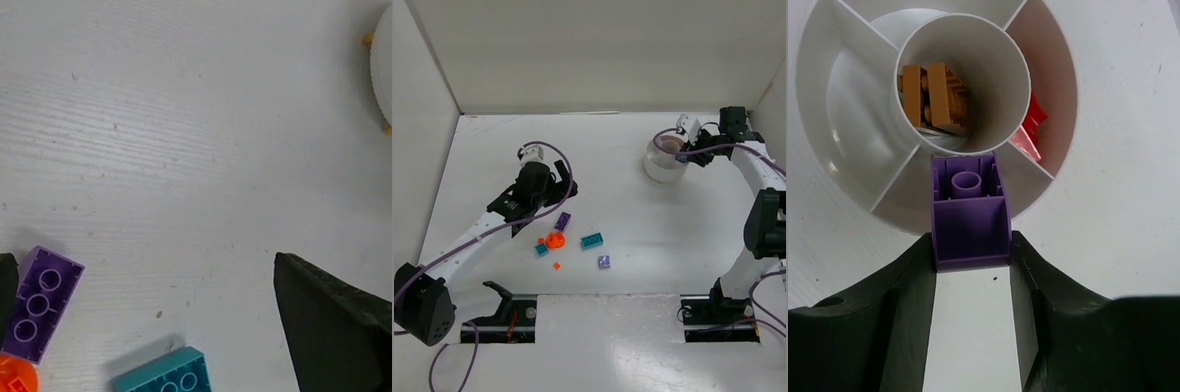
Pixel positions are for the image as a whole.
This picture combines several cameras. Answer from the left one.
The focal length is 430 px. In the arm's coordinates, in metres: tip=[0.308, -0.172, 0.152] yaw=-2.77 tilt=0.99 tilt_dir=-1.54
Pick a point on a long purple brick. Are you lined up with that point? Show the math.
Long purple brick: at (41, 303)
Where the gripper would land, going straight down: (49, 244)
Error right in the image ≈ -0.008 m
Error up in the image ≈ -0.034 m
Image right, in the arm's axes = (cos(yaw), sin(yaw)) = (cos(-2.77), sin(-2.77)) = (-0.932, -0.363)
Image up, in the arm's axes = (-sin(yaw), cos(yaw)) = (0.363, -0.932)
Move = error right * image right + error up * image up = -0.008 * (-0.932, -0.363) + (-0.034) * (0.363, -0.932) = (-0.005, 0.035) m
Goal = tip + move = (0.308, -0.172) + (-0.005, 0.035) = (0.303, -0.137) m
Distance to move = sqrt((-0.005)^2 + 0.035^2) = 0.035 m
Lined up (within 0.02 m)? 0.035 >= 0.02, so no
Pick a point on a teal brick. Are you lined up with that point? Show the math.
Teal brick: at (162, 389)
Where the gripper would land, going straight down: (49, 244)
Error right in the image ≈ 0.072 m
Error up in the image ≈ -0.099 m
Image right, in the arm's axes = (cos(yaw), sin(yaw)) = (cos(-2.77), sin(-2.77)) = (-0.932, -0.363)
Image up, in the arm's axes = (-sin(yaw), cos(yaw)) = (0.363, -0.932)
Move = error right * image right + error up * image up = 0.072 * (-0.932, -0.363) + (-0.099) * (0.363, -0.932) = (-0.103, 0.066) m
Goal = tip + move = (0.308, -0.172) + (-0.103, 0.066) = (0.205, -0.106) m
Distance to move = sqrt((-0.103)^2 + 0.066^2) = 0.122 m
Lined up (within 0.02 m)? 0.122 >= 0.02, so no
